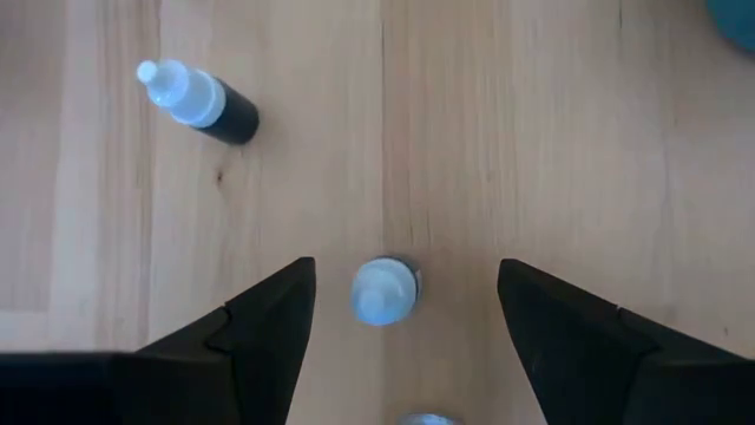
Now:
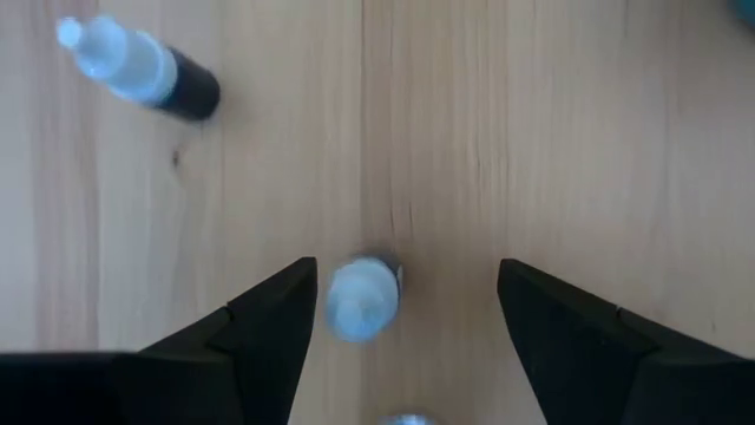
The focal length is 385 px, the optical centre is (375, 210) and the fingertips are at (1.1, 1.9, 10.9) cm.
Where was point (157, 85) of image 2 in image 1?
[209, 113]
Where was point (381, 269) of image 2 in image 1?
[401, 267]
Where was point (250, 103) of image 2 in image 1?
[285, 126]
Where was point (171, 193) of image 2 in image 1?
[215, 207]
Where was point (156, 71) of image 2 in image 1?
[209, 101]
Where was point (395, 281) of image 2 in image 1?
[414, 279]
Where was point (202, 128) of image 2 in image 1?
[243, 150]
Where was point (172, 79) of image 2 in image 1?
[221, 108]
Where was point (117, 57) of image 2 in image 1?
[179, 90]
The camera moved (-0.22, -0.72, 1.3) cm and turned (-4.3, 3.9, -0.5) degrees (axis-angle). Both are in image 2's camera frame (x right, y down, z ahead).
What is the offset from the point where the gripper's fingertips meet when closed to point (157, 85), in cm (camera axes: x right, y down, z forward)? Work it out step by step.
In image 1: (209, 113)
Lens distortion: small
Without the rotation = (209, 113) rotated by (4.3, -3.9, 0.5) degrees = (174, 76)
Shift in x = 174 − 157 = 17 px
Pixels from centre = 174 − 375 = -201 px
Depth = (focal length × move right − pixels from centre × move ahead) ÷ shift = (385 × (-0.22) − (-201) × 1.3) ÷ 17 = (-84.7 − (-261.3)) ÷ 17 = 176.6 ÷ 17 = 10.4 cm
Right of the camera = (x − centre x) × depth ÷ focal length = (157 − 375) × 10.4 ÷ 385 = -5.9 cm
Down from the camera = (y − centre y) × depth ÷ focal length = (85 − 210) × 10.4 ÷ 385 = -3.4 cm
From the fingertips = (right, down, depth) − fingertips = (-5.9, -3.4, 10.4) − (1.1, 1.9, 10.9) = (-7.0, -5.3, -0.5) cm
Between the fingers? no
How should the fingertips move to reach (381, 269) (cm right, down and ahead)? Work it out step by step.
In image 1: (401, 267)
Lens distortion: small
Without the rotation = (401, 267) rotated by (4.3, -3.9, 0.5) degrees = (374, 238)
Shift in y = 238 − 269 = -31 px
Pixels from centre = 238 − 210 = 28 px
Depth = (focal length × move down − pixels from centre × move ahead) ÷ shift = (385 × (-0.72) − 28 × 1.3) ÷ (-31) = (-277.2 − 36.4) ÷ (-31) = -313.6 ÷ (-31) = 10.1 cm
Right of the camera = (x − centre x) × depth ÷ focal length = (381 − 375) × 10.1 ÷ 385 = 0.2 cm
Down from the camera = (y − centre y) × depth ÷ focal length = (269 − 210) × 10.1 ÷ 385 = 1.5 cm
From the fingertips = (right, down, depth) − fingertips = (0.2, 1.5, 10.1) − (1.1, 1.9, 10.9) = (-0.9, -0.4, -0.8) cm
Between the fingers? yes
